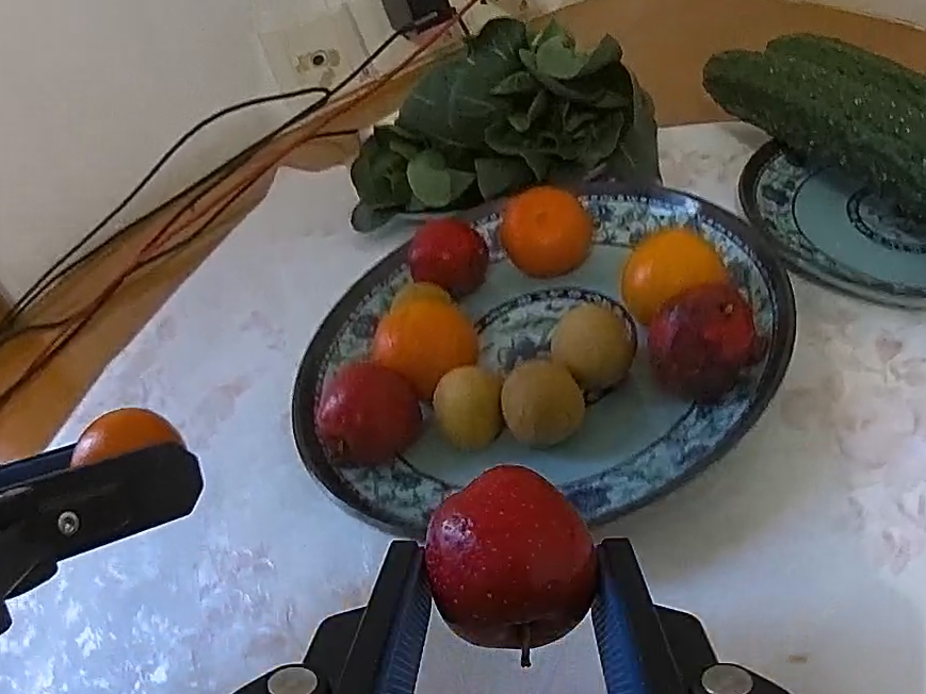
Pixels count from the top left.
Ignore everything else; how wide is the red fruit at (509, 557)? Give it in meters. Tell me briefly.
The real width of the red fruit at (509, 557) is roughly 0.029 m.
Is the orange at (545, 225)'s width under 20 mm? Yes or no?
no
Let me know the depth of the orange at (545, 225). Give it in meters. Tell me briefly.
The orange at (545, 225) has a depth from the camera of 0.241 m.
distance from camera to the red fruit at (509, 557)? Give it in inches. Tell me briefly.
The red fruit at (509, 557) has a depth from the camera of 4.1 in.
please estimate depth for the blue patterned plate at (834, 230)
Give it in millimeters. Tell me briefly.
The distance from the camera to the blue patterned plate at (834, 230) is 234 mm.
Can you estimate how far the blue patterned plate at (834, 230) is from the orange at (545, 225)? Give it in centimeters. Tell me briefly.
Going straight from the orange at (545, 225) to the blue patterned plate at (834, 230) covers 11.6 cm.
